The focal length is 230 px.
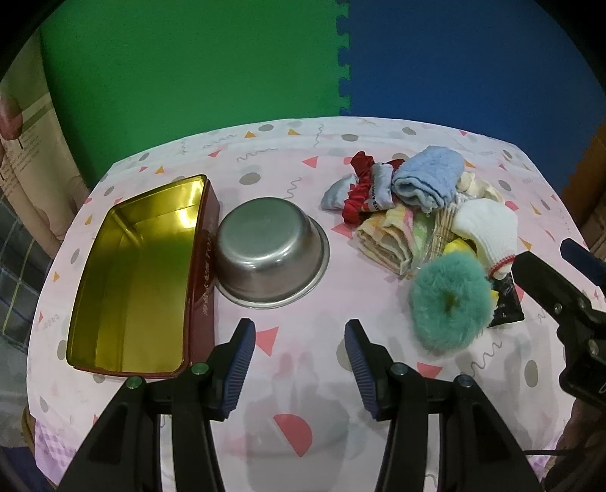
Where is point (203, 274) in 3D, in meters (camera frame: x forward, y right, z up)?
(0.206, -0.090, -0.012)

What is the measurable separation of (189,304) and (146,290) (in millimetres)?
116

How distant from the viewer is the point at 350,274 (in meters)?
0.226

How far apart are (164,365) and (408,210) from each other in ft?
0.955

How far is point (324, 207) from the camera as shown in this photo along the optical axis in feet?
0.890

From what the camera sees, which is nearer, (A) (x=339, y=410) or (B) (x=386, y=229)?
(A) (x=339, y=410)

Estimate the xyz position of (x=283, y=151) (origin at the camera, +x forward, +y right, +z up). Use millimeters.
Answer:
(358, -26, 183)

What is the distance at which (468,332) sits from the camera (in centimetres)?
13.5

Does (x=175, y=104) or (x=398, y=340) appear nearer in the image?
(x=398, y=340)

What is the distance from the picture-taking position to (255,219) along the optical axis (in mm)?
219

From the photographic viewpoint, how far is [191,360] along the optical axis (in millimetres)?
142

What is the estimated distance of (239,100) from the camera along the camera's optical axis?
0.401 m

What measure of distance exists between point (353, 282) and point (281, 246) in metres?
0.078

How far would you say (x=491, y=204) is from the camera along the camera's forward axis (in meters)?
0.187

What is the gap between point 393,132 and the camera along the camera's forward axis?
38.0 centimetres

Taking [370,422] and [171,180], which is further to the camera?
[171,180]

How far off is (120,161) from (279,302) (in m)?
0.623
